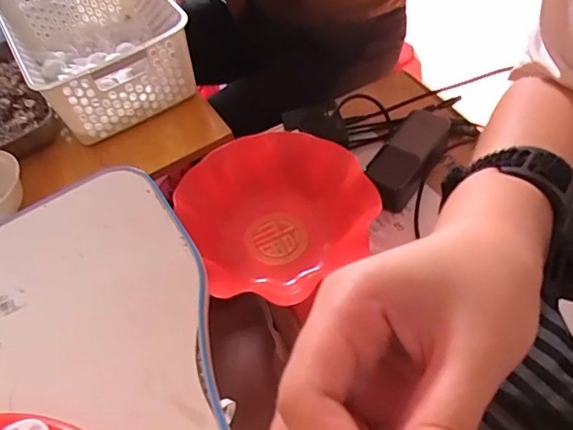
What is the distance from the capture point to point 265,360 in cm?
103.8

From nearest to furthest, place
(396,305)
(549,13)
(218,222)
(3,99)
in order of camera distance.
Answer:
(396,305) < (549,13) < (218,222) < (3,99)

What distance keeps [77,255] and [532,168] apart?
31.6cm

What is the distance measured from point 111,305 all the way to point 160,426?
100mm

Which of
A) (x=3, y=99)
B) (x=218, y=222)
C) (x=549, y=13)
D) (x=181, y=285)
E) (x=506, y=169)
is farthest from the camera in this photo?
(x=3, y=99)

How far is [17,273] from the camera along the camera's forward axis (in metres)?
0.377

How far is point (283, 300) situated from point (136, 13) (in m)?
0.594

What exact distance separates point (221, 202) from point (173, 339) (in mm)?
286

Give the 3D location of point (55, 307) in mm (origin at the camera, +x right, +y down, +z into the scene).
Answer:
(-169, 68, 361)

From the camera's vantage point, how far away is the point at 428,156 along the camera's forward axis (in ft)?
1.988

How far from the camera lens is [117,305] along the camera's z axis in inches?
14.25

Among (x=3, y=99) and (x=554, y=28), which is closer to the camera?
(x=554, y=28)

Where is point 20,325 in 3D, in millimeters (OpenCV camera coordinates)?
(-191, 79, 353)

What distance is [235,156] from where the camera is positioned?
61.4cm

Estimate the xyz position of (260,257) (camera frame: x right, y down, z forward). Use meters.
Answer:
(-0.031, 0.051, 0.593)

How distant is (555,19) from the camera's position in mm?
295

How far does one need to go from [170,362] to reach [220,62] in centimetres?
78.4

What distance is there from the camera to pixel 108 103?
2.091 ft

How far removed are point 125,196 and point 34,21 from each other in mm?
575

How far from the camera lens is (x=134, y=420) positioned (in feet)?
1.007

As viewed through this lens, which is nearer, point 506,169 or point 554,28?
point 506,169

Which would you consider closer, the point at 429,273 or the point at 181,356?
the point at 429,273

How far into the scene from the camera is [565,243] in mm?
231
